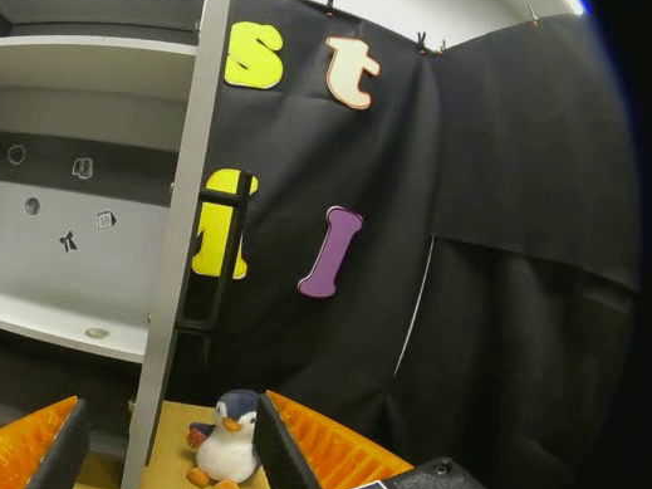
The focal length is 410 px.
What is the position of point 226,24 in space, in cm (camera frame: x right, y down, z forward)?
(-4.7, -15.6, 21.1)

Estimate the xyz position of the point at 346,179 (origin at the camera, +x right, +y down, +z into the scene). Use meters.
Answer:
(0.066, -0.210, 1.152)

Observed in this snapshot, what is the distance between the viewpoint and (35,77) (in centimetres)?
52.3

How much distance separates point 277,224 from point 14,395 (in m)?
0.796

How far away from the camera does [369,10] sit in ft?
3.775

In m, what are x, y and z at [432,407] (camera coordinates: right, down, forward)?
(0.399, 0.573, 1.186)

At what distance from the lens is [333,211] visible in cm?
115.1

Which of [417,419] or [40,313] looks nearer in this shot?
[40,313]

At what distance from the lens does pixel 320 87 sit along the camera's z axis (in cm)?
107.3

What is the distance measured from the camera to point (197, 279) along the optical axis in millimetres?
988

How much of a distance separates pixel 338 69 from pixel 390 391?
1.185 meters

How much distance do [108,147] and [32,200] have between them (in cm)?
20.6

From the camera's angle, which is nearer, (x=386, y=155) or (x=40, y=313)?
(x=40, y=313)

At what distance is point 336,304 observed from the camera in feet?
4.004

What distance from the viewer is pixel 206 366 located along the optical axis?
107.8 centimetres

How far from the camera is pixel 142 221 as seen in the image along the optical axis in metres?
0.719

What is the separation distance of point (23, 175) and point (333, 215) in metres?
0.817

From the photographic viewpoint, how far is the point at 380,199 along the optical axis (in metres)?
1.223

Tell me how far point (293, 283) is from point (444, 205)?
592 mm

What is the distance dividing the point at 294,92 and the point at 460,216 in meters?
0.660

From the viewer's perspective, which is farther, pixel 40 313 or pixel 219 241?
pixel 219 241
